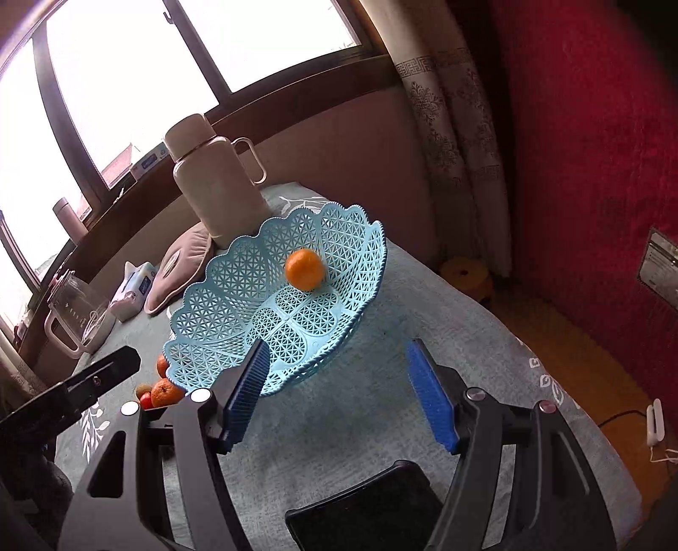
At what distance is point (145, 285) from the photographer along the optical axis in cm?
46.5

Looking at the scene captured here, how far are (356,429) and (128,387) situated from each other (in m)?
0.352

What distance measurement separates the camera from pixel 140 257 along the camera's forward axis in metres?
0.607

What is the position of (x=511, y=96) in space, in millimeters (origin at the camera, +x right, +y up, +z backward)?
(547, 568, -520)

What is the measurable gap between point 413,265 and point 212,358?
20.4 cm

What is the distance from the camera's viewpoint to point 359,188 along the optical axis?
797mm

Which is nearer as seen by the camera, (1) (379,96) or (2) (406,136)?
(1) (379,96)

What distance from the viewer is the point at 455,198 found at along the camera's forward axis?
0.812 metres

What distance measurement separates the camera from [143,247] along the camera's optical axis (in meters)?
0.600

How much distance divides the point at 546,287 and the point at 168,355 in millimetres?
1125

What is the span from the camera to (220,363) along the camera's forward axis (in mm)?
211

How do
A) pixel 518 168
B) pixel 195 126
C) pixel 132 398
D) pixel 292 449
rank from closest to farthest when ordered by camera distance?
pixel 292 449
pixel 132 398
pixel 195 126
pixel 518 168

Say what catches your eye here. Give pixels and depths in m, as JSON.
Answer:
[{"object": "orange", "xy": [304, 269], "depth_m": 0.237}]

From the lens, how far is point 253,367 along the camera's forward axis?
3.87 inches

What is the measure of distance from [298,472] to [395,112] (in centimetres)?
90.9

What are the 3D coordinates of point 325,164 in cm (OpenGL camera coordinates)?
(-3.2, 33.7, -72.0)

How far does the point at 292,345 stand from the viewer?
0.701 feet

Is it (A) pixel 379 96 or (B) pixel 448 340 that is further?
(A) pixel 379 96
